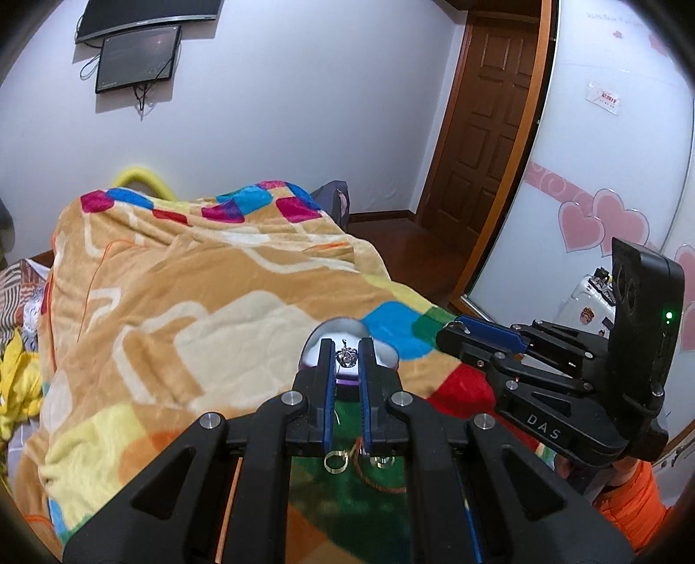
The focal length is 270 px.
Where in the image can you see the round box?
(382, 354)

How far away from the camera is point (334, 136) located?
1.470m

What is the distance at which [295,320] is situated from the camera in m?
0.333

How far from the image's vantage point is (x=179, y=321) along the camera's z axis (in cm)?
27.8

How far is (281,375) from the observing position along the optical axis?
10.20 inches

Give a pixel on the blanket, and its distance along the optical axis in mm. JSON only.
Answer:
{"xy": [183, 282], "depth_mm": 310}

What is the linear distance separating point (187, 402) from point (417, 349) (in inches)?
10.59

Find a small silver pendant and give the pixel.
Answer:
[348,357]

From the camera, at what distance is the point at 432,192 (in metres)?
2.021

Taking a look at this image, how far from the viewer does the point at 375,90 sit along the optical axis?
139.0 centimetres

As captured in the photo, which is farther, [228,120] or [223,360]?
[228,120]

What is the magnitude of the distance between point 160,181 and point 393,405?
1438mm

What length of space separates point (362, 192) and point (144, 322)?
179.7 cm

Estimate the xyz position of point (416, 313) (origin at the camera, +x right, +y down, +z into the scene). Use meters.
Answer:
(0.102, 0.051, 0.386)

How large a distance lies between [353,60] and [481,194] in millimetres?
1235

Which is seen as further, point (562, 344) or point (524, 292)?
point (524, 292)

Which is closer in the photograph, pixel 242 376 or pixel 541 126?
pixel 242 376

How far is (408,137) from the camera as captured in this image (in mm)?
1771

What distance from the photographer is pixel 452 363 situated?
298mm

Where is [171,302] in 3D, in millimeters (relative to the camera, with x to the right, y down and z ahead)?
(-228, 29, 290)
